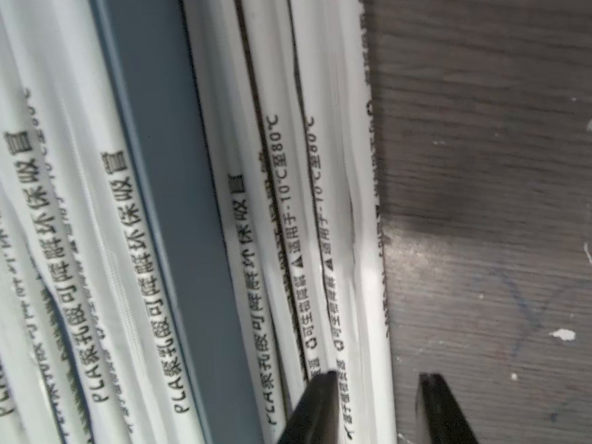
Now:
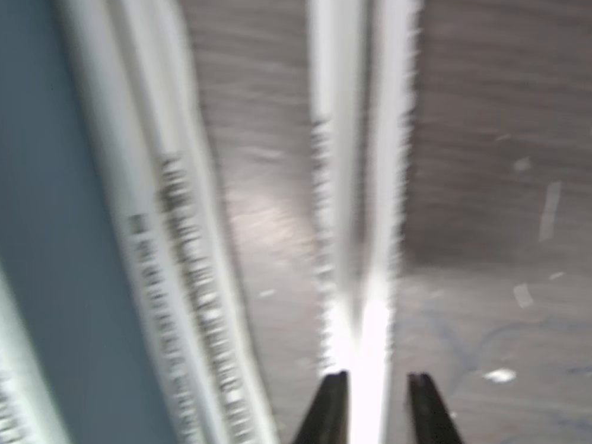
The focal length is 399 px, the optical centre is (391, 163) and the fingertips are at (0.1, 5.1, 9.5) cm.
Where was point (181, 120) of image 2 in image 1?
[284, 85]
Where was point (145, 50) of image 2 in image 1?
[258, 19]
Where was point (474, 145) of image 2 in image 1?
[549, 107]
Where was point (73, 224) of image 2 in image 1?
[180, 184]
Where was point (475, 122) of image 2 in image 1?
[550, 85]
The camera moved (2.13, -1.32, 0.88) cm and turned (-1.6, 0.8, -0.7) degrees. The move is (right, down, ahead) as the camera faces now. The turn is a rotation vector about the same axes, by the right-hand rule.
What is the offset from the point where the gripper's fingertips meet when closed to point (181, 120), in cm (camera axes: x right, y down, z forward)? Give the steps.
Same point in image 1: (284, 85)
Lens distortion: small
Without the rotation = (284, 85) rotated by (1.6, -0.8, 0.7) degrees = (278, 72)
Parallax in x = 278 - 181 = 97 px
Pixels from centre = 278 - 391 = -113 px
Depth = (focal length × move right - pixels from centre × move ahead) / parallax = (399 × 2.13 - (-113) × 0.88) / 97 = (849.87 - (-99.44)) / 97 = 949.31 / 97 = 9.8 cm
Right of the camera = (x - centre x) × depth / focal length = (181 - 391) × 9.8 / 399 = -5.2 cm
Down from the camera = (y - centre y) × depth / focal length = (120 - 163) × 9.8 / 399 = -1.1 cm
From the fingertips = (right, down, depth) - fingertips = (-5.2, -1.1, 9.8) - (0.1, 5.1, 9.5) = (-5.3, -6.2, 0.3) cm
Between the fingers? no
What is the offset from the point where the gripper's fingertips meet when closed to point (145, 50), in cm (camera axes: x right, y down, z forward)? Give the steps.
Same point in image 1: (258, 19)
Lens distortion: small
Without the rotation = (258, 19) rotated by (1.6, -0.8, 0.7) degrees = (252, 4)
Parallax in x = 252 - 145 = 107 px
Pixels from centre = 252 - 391 = -139 px
Depth = (focal length × move right - pixels from centre × move ahead) / parallax = (399 × 2.13 - (-139) × 0.88) / 107 = (849.87 - (-122.32)) / 107 = 972.19 / 107 = 9.1 cm
Right of the camera ≈ -5.6 cm
Down from the camera ≈ -2.4 cm
From the fingertips = (right, down, depth) - fingertips = (-5.6, -2.4, 9.1) - (0.1, 5.1, 9.5) = (-5.7, -7.5, -0.4) cm
Between the fingers? no
